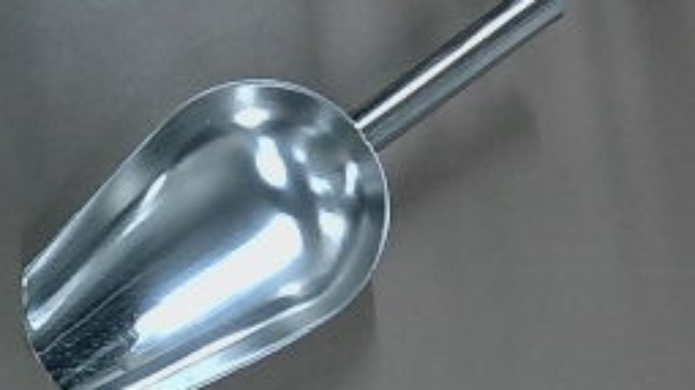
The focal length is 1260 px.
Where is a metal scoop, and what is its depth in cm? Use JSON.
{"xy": [238, 227], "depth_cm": 48.2}
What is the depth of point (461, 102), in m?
0.525
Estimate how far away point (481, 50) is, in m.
0.475
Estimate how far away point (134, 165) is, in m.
0.478
